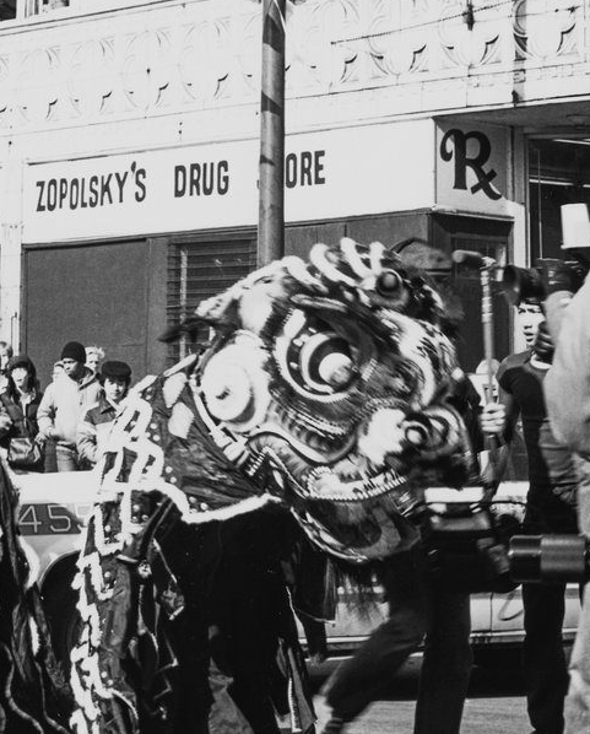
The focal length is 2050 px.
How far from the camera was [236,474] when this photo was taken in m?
6.46

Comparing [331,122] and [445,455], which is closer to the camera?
[445,455]

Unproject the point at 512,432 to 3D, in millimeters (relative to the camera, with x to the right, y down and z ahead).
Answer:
(818, 246, 7794)

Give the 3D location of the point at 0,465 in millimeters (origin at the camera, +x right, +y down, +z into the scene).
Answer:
(-1096, 368, 7640)

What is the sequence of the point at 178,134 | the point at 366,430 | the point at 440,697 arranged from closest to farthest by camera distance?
1. the point at 366,430
2. the point at 440,697
3. the point at 178,134

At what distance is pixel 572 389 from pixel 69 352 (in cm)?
1358

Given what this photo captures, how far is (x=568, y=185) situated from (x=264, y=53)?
470cm

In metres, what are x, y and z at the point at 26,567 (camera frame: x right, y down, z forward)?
(-0.97, 0.73, 7.46)

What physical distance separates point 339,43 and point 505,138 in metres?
1.79

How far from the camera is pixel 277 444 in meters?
6.35

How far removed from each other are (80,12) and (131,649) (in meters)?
15.2

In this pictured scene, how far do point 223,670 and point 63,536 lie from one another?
9.22 feet

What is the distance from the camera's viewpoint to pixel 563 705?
24.1 feet

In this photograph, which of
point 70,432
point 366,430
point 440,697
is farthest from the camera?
point 70,432

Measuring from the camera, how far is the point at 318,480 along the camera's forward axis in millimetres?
6299

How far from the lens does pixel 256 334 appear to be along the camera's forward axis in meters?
6.37

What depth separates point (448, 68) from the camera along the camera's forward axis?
17948 mm

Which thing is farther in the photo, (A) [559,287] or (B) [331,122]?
(B) [331,122]

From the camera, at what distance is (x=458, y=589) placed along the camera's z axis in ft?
23.9

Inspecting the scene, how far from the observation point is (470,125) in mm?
18228

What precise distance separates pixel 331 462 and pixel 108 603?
0.95 metres

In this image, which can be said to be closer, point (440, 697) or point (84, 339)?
point (440, 697)

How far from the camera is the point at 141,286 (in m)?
20.5
